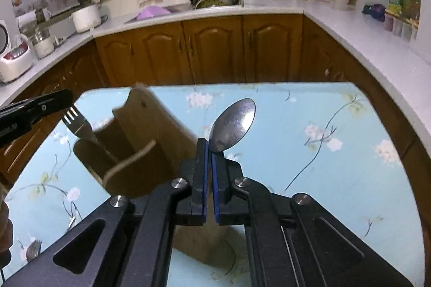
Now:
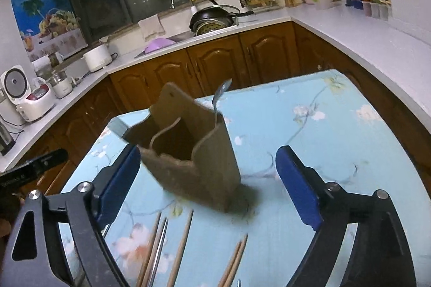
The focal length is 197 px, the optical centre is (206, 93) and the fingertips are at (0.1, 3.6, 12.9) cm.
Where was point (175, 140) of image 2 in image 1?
[145, 165]
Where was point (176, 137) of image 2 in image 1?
[147, 160]
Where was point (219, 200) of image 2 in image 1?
[198, 247]
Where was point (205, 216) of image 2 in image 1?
[177, 263]
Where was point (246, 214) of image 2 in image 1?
[231, 270]
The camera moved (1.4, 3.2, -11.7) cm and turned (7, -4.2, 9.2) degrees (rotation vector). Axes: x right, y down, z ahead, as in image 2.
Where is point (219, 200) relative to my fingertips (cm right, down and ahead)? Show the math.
In image 1: (198, 247)
Lens distortion: too large to triangulate
Estimated depth ≈ 24.1 cm
Right of the camera ≈ 1.7 cm
Down from the camera ≈ 14.8 cm
Offset = (right, down, depth) - fingertips = (1.7, 14.8, 24.1) - (0.1, 3.6, 12.9) = (1.6, 11.2, 11.2) cm
Between the fingers? no
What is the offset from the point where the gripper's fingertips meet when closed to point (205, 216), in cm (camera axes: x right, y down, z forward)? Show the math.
In image 1: (177, 263)
Lens distortion: too large to triangulate
Estimated depth ≈ 25.8 cm
Right of the camera ≈ -0.3 cm
Down from the camera ≈ 18.9 cm
Offset = (right, down, depth) - fingertips = (-0.3, 18.9, 25.8) - (0.1, 3.6, 12.9) = (-0.4, 15.3, 12.9) cm
Between the fingers? no
